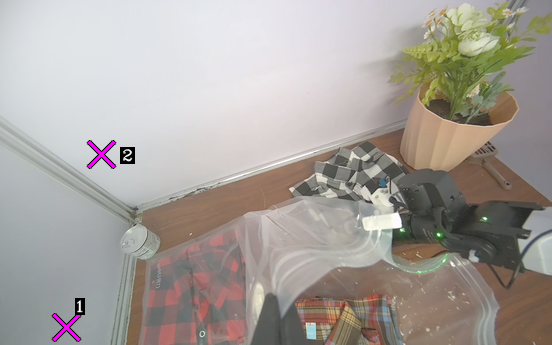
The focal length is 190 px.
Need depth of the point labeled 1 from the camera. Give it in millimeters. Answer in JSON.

{"result_mm": 397}

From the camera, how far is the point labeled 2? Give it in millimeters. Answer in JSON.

{"result_mm": 496}

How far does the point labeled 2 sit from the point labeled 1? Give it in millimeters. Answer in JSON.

{"result_mm": 362}

